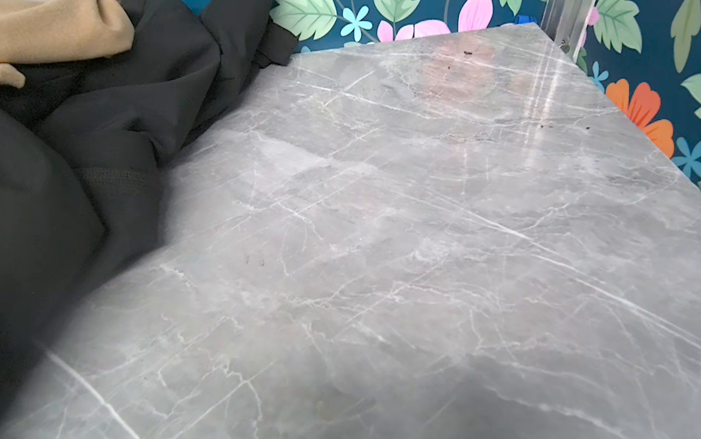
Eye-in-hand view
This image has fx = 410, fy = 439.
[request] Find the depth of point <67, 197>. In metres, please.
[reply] Close to 0.190 m.
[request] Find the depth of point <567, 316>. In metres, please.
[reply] Close to 0.200 m.
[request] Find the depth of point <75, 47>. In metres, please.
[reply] Close to 0.229 m.
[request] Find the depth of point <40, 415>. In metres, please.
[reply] Close to 0.181 m.
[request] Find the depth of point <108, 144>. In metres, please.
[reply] Close to 0.223 m.
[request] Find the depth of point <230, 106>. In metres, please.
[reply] Close to 0.350 m.
